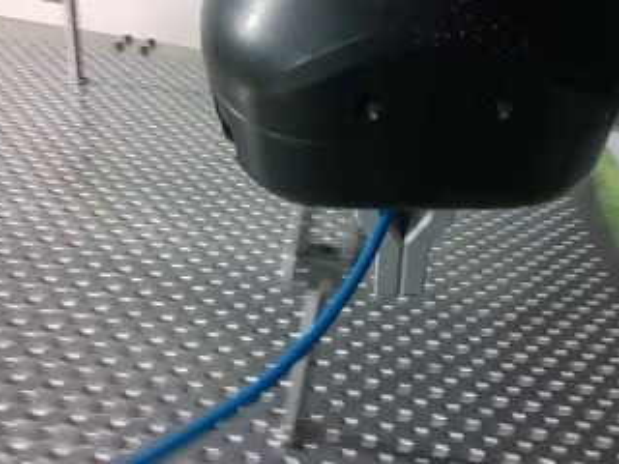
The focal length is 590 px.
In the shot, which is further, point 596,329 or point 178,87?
point 178,87

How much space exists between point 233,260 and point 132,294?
0.075 metres

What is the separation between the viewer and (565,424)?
1.100ft

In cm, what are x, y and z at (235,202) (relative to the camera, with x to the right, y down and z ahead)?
(-6.1, -2.5, 49.2)

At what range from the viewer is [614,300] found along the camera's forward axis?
44.0 centimetres

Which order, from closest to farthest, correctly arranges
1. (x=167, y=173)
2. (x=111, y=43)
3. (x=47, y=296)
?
(x=47, y=296), (x=167, y=173), (x=111, y=43)

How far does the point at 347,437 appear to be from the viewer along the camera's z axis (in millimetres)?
313

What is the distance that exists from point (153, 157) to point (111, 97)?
13.2cm

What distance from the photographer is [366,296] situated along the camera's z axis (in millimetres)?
410

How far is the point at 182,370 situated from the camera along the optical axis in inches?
13.47

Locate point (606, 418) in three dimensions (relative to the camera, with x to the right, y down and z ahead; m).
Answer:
(0.180, 0.113, 0.342)

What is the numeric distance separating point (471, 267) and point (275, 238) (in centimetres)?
15.5

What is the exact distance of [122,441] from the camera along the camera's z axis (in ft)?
0.982

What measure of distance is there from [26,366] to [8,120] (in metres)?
0.310

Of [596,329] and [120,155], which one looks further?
[120,155]

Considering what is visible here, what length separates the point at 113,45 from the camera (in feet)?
2.450

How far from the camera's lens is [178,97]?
0.647m

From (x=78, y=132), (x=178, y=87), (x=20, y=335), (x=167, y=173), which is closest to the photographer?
(x=20, y=335)

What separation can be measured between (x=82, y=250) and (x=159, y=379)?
0.427ft

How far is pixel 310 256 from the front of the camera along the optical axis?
0.237 meters

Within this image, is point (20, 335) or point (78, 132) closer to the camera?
point (20, 335)

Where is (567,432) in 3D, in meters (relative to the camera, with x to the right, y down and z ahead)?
(0.151, 0.117, 0.331)

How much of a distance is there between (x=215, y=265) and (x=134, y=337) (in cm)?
8.5
